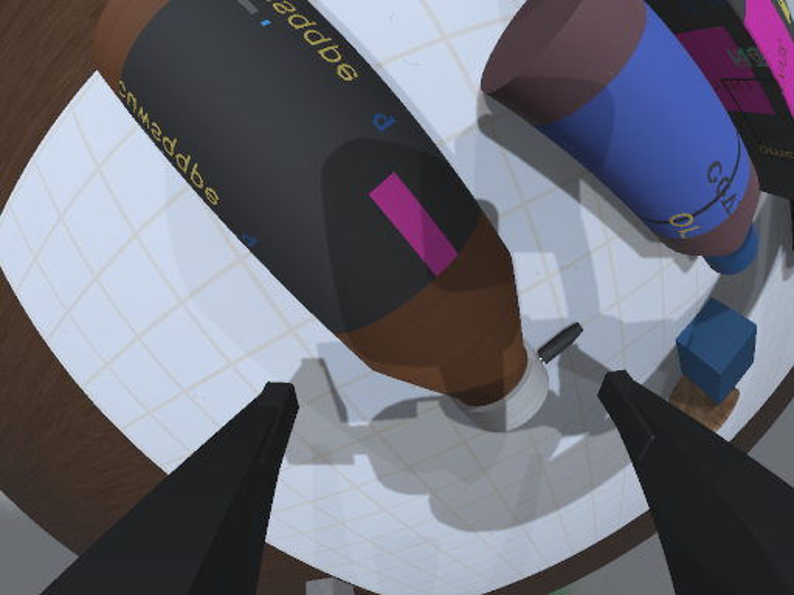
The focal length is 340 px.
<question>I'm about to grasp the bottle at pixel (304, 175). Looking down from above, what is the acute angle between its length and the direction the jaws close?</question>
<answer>52 deg.</answer>
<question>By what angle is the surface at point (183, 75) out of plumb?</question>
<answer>82 deg.</answer>
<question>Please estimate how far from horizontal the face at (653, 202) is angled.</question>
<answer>69 deg.</answer>
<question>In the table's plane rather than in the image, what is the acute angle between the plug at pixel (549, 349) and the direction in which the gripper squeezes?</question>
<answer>38 deg.</answer>
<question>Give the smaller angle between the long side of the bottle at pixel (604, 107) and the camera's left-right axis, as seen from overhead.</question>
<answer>27 deg.</answer>
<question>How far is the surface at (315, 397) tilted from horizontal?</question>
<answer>0 deg.</answer>
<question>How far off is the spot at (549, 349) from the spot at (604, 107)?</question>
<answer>4 inches.</answer>
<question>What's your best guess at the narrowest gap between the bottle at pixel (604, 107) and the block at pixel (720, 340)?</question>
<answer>2 inches.</answer>
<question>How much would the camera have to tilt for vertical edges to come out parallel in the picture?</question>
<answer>65 deg.</answer>
